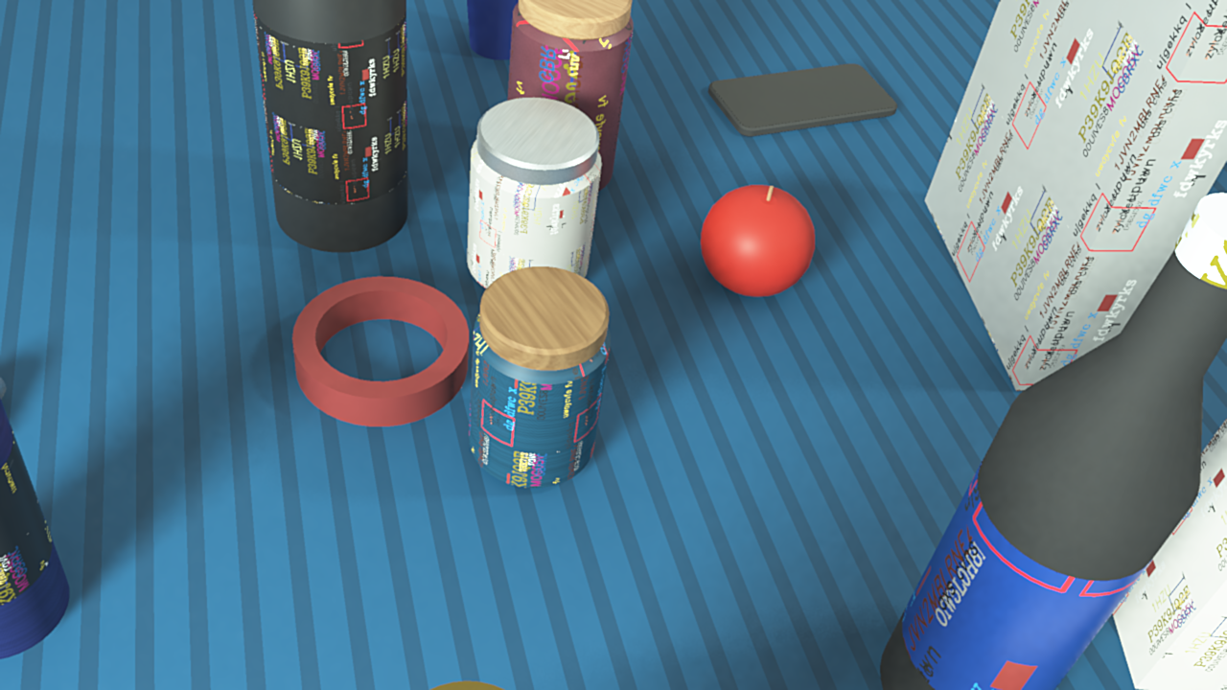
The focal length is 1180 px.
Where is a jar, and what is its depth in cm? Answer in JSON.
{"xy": [532, 189], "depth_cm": 69.5}
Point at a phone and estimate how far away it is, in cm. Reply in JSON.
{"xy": [800, 99], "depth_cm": 95.7}
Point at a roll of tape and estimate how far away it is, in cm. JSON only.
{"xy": [381, 396], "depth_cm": 65.9}
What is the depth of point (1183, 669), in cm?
59.4
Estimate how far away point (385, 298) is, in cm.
72.5
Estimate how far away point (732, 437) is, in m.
0.700
